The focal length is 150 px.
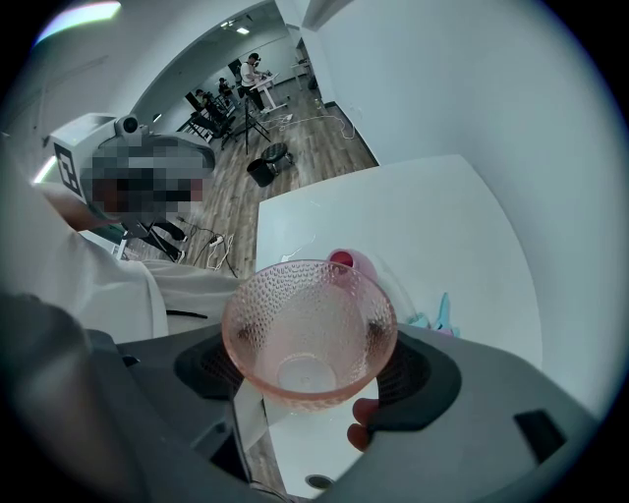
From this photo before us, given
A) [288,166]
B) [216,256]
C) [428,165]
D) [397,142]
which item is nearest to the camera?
[428,165]

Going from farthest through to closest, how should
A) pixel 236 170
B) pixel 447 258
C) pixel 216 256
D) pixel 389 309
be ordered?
pixel 236 170 → pixel 216 256 → pixel 447 258 → pixel 389 309

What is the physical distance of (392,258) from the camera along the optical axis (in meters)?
0.253

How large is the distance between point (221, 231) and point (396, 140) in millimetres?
1921

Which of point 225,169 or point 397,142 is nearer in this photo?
point 397,142

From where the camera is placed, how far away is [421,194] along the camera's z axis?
279mm

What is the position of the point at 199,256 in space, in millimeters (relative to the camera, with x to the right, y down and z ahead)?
(-1411, 99, 1640)

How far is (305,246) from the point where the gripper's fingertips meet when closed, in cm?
22.1

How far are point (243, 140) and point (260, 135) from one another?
1.585 feet

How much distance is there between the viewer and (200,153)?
0.092 metres

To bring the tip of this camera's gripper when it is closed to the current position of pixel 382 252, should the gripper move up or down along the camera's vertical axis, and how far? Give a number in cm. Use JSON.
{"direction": "up", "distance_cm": 4.6}

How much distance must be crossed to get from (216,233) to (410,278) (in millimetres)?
1992

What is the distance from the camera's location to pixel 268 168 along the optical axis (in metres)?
1.663

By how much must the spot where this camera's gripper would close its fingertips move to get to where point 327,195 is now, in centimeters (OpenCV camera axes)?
(4.9, -18.5, 24.4)

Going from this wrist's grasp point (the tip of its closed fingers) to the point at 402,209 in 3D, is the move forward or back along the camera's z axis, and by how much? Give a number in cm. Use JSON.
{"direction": "forward", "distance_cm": 17.4}

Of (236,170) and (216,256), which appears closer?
(216,256)

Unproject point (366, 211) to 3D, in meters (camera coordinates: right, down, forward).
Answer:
(0.119, -0.080, 0.304)

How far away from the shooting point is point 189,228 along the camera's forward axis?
6.493 feet

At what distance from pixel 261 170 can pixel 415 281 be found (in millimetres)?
1825

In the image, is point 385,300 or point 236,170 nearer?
point 385,300

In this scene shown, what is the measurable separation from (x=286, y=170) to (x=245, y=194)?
2.024 feet

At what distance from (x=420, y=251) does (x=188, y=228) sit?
9.207 feet

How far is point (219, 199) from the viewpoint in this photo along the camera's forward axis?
6.426ft

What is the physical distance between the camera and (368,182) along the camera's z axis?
0.334m

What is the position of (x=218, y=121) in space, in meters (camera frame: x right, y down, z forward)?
(-2.064, -2.881, 2.427)

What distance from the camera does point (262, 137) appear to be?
2.388 metres

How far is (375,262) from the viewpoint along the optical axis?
260mm
